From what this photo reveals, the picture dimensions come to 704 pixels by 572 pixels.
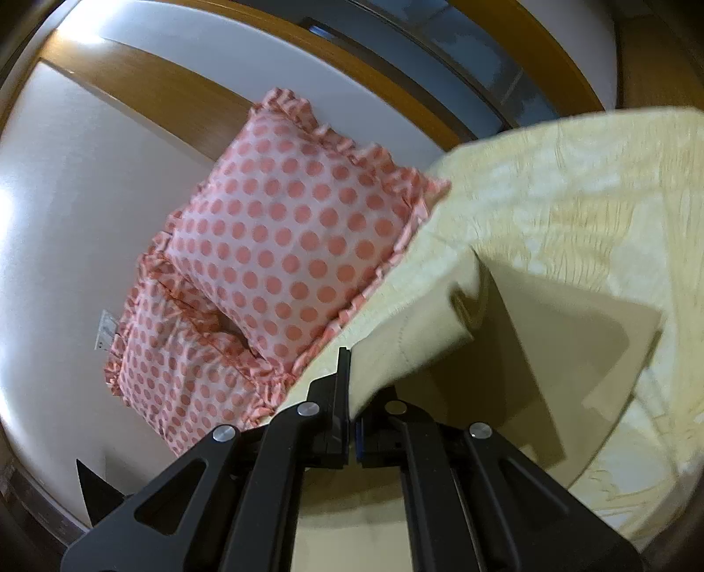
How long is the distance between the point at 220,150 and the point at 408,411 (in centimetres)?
61.9

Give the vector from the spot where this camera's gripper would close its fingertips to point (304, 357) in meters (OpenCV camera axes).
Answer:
(-0.080, 0.079, 0.300)

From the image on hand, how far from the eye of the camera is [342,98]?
50.4cm

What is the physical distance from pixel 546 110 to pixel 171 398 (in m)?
1.868

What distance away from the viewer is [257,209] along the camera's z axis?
0.392 meters

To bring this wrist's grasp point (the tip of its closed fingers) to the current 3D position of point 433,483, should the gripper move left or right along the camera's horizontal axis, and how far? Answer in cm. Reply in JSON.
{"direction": "right", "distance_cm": 1.7}

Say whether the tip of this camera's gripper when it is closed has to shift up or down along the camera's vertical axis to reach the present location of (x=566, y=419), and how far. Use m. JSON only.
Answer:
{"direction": "down", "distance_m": 0.024}

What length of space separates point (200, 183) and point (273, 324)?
0.372 metres

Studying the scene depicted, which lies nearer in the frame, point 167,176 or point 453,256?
point 453,256

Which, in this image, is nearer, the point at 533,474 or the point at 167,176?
the point at 533,474

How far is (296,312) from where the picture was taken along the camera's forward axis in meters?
0.405

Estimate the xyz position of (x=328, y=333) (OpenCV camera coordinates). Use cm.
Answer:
(-3.6, 7.0, 40.5)

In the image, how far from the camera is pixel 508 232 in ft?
0.619

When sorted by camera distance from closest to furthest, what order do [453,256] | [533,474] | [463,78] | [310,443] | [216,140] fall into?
[533,474]
[310,443]
[453,256]
[216,140]
[463,78]

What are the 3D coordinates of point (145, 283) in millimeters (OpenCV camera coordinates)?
(-486, -8, 502)

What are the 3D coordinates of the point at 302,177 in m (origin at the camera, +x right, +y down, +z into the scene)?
(-0.075, -0.166, 0.382)

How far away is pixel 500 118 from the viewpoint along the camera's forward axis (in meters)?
0.926

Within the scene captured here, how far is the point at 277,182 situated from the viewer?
386 mm

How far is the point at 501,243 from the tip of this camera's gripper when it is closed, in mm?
150

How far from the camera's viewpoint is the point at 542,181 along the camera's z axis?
0.174 m

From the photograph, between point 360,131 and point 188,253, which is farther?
point 360,131

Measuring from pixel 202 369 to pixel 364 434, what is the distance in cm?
53.3

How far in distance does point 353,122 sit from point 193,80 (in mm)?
421

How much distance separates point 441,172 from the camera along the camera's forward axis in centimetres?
41.4

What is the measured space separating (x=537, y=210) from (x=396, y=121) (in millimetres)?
487

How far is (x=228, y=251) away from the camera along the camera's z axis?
0.405 metres

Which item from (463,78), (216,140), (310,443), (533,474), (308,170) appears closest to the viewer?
(533,474)
